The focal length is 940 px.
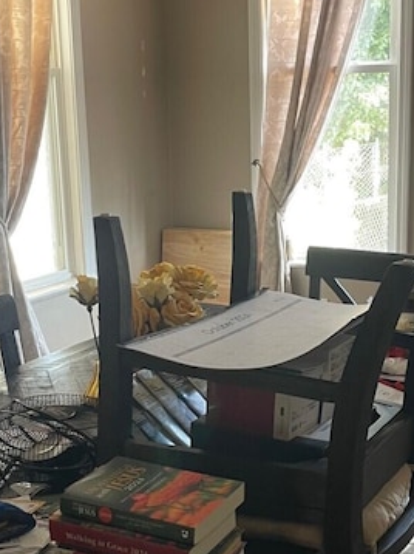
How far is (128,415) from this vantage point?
132 cm

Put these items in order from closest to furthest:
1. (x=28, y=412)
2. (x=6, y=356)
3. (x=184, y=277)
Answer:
(x=28, y=412)
(x=184, y=277)
(x=6, y=356)

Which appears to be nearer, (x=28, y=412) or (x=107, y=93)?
(x=28, y=412)

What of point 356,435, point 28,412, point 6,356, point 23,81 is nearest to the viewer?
point 356,435

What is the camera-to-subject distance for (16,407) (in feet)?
6.13

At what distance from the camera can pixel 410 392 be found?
4.86 feet

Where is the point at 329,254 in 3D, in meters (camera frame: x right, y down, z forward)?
(0.31, -0.05, 2.33)

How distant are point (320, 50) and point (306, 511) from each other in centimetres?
304

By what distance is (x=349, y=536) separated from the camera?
1.22 meters

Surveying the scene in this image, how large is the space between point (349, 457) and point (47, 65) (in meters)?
2.81

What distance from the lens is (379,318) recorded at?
115cm

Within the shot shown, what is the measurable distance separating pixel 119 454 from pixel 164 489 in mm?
226

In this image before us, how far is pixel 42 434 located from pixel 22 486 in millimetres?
235

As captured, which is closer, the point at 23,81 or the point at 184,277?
the point at 184,277

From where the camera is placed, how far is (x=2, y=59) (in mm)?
3494

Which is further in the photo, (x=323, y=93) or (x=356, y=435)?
(x=323, y=93)

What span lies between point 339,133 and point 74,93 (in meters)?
1.17

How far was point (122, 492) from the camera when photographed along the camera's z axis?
3.55 feet

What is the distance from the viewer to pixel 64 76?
4026 mm

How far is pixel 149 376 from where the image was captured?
1.99 metres

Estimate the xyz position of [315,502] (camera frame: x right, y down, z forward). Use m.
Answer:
(0.15, 0.30, 1.25)

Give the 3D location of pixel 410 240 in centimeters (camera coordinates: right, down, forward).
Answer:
(89, -16, 406)

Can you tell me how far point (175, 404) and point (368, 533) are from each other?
0.60 meters
